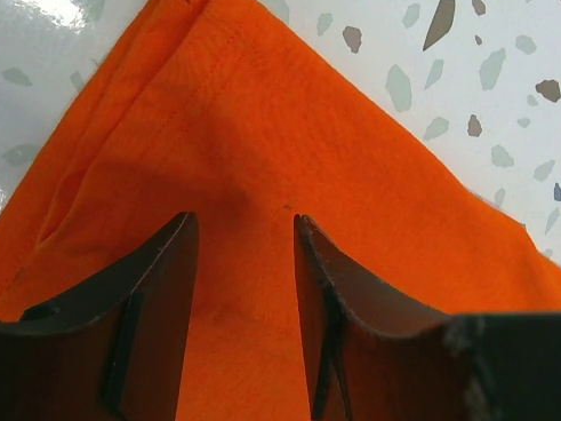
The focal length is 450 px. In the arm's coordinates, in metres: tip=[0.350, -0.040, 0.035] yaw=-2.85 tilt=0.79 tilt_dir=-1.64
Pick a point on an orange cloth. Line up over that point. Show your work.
Orange cloth: pixel (211, 114)
Spot straight below the gripper: (225, 207)
Offset right in the image ≈ -0.006 m
Offset up in the image ≈ 0.035 m
Image right, in the arm's axes = (cos(yaw), sin(yaw)) = (cos(-2.85), sin(-2.85)) = (-0.958, -0.287)
Image up, in the arm's axes = (-sin(yaw), cos(yaw)) = (0.287, -0.958)
Move = offset right × image right + offset up × image up = -0.006 × (-0.958, -0.287) + 0.035 × (0.287, -0.958) = (0.016, -0.032) m
Target = tip + move = (0.350, -0.040) + (0.016, -0.032) = (0.366, -0.072) m
Distance to move = √(0.016² + (-0.032)²) = 0.036 m
Already lined up (within 0.02 m)? 0.036 ≥ 0.02, so no
